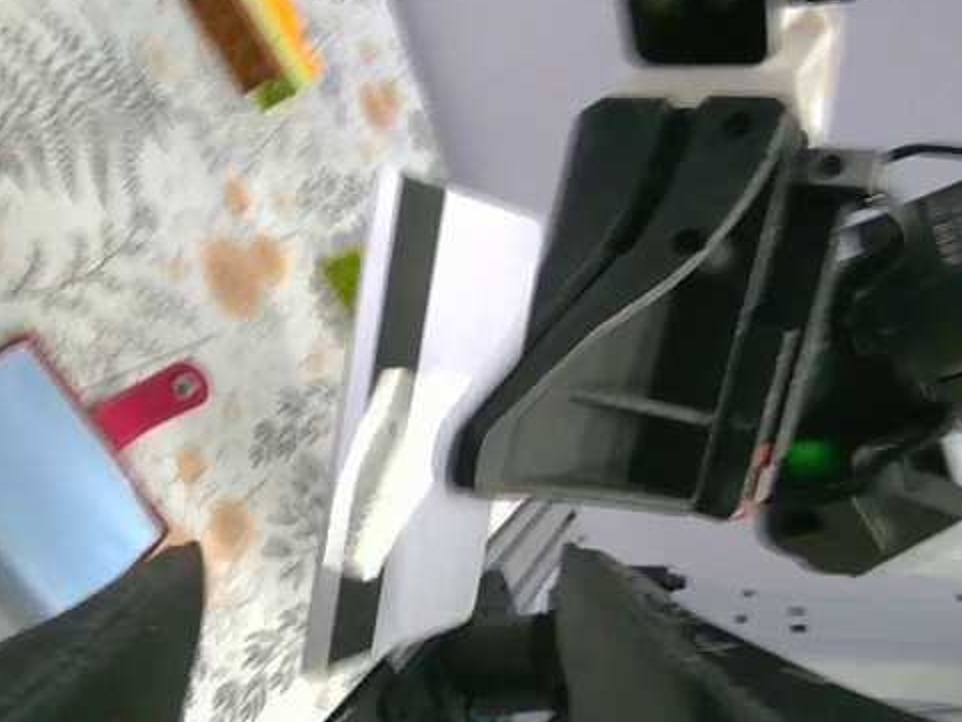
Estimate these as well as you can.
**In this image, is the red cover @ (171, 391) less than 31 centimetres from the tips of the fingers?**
yes

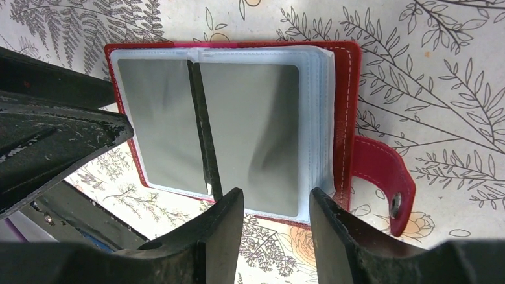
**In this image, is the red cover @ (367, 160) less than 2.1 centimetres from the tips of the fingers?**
no

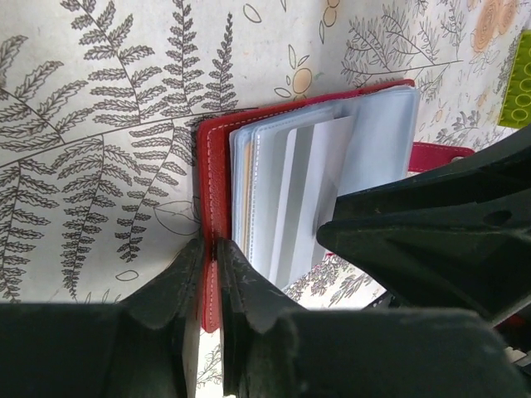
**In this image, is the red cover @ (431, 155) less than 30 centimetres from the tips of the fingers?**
yes

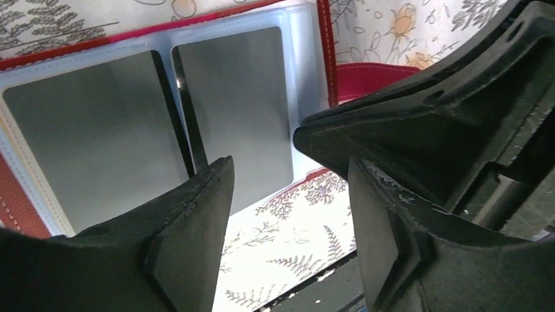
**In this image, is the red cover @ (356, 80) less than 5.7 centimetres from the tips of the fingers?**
no

